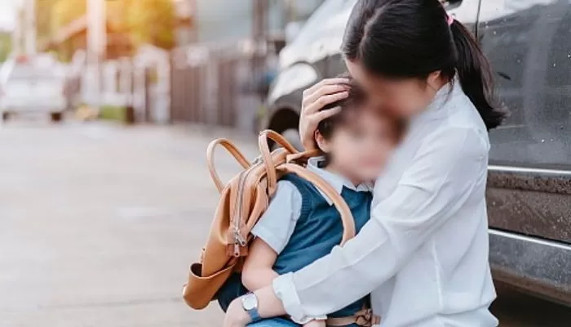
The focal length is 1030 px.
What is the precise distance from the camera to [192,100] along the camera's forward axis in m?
22.0

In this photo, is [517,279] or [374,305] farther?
[517,279]

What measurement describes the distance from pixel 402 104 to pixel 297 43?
10.1ft

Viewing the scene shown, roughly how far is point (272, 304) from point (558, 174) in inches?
58.5

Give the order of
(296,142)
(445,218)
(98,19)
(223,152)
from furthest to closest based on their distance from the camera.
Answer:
(98,19) → (223,152) → (296,142) → (445,218)

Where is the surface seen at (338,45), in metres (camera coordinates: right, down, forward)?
(0.23, -0.51, 4.51)

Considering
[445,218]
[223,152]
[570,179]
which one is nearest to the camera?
[445,218]

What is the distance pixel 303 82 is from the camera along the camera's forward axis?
5.03 m

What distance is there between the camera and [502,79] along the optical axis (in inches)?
146

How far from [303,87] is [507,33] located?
148 centimetres

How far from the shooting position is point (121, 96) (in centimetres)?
2994

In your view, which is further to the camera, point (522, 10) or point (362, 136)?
point (522, 10)

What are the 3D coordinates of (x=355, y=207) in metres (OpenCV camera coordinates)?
(0.16, 0.10, 2.38)

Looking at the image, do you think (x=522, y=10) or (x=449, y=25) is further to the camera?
(x=522, y=10)

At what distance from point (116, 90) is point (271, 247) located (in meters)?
29.5

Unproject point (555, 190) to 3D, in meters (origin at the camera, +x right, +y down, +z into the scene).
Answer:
(0.89, 0.09, 3.40)

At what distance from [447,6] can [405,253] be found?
208 centimetres

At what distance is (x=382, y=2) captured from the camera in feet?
7.20

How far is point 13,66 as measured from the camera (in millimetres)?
29062

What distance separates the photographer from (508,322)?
4430 millimetres

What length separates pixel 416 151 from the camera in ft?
7.29

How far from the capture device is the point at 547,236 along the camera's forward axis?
3.47 m

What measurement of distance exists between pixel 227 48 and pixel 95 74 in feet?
55.8
